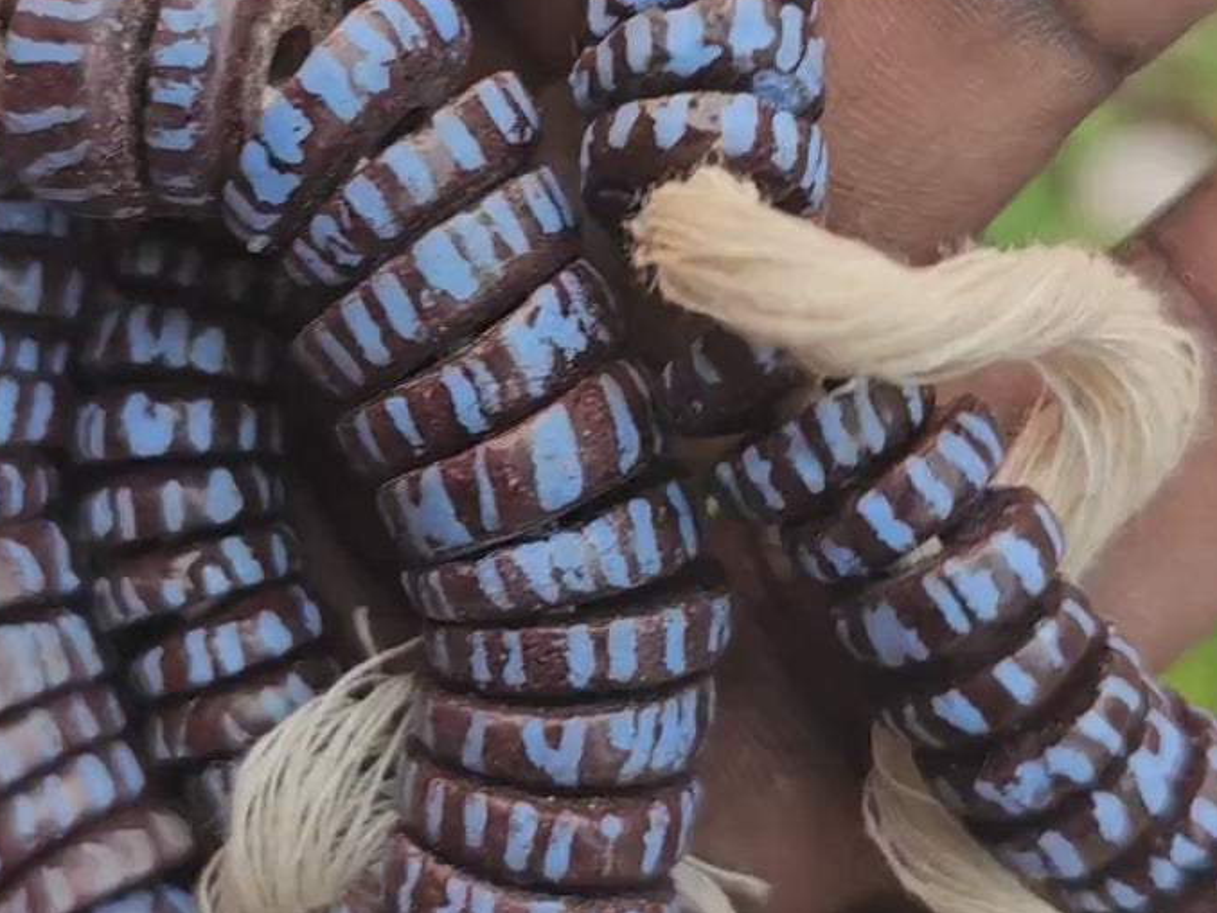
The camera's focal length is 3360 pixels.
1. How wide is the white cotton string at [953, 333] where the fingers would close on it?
About 0.7 cm
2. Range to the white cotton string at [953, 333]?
About 16.1 cm
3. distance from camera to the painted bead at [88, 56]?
About 16.3 cm
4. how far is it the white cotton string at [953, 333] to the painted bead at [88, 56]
About 4.4 cm
